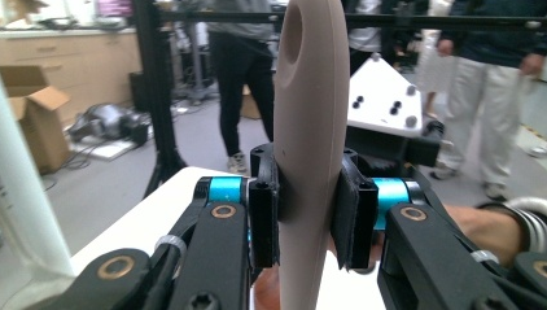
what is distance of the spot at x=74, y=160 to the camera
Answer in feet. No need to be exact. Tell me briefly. 7 feet from the camera.
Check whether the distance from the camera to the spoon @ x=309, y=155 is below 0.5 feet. yes
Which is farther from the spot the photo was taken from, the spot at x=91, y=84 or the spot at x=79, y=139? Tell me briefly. The more distant is the spot at x=91, y=84.
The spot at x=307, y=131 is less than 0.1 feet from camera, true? no
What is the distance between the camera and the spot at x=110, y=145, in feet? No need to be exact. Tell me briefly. 7 feet.
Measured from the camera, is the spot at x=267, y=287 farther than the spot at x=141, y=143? no
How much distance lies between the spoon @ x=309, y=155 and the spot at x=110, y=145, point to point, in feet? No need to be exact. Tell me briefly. Roughly 8 feet.
